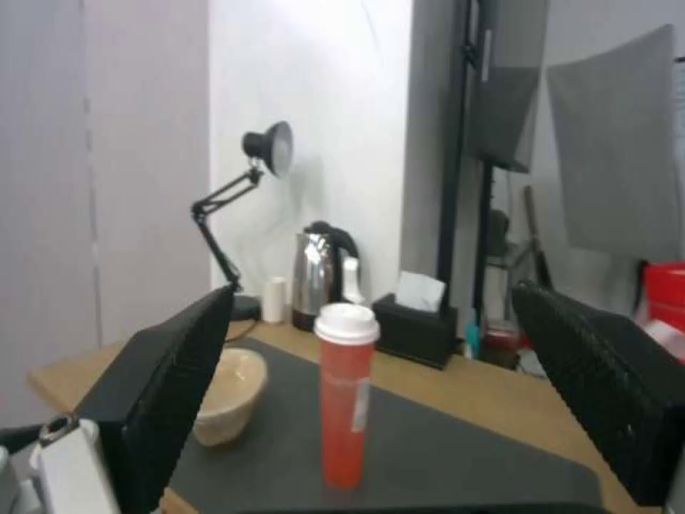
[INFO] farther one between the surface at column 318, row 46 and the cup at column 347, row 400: the surface at column 318, row 46
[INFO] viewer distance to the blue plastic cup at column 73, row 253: not visible
